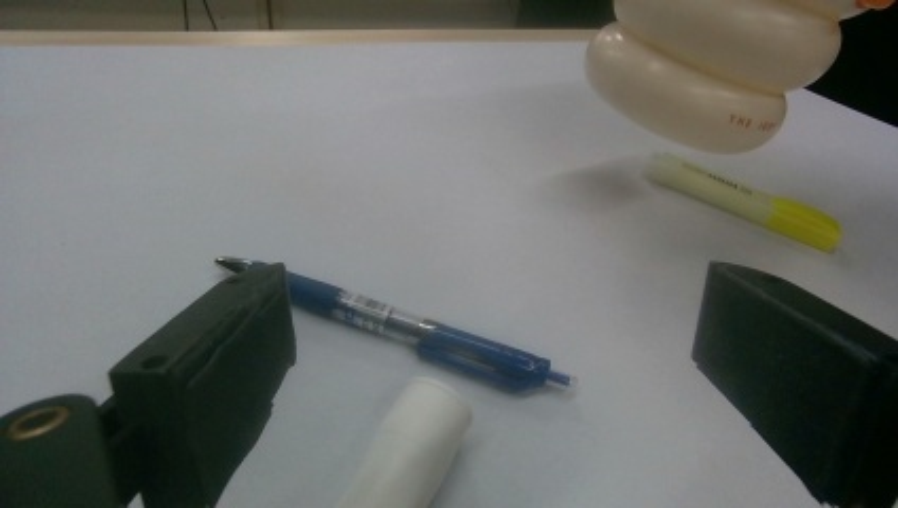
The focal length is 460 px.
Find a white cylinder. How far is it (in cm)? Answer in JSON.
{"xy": [409, 449], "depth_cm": 12.8}
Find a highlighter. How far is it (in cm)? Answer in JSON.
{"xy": [746, 195], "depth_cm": 29.3}
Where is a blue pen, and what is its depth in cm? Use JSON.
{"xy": [414, 329], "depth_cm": 17.6}
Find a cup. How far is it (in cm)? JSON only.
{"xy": [704, 64], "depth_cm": 19.8}
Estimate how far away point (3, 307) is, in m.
0.17
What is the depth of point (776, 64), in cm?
18.9
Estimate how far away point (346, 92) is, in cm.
33.9
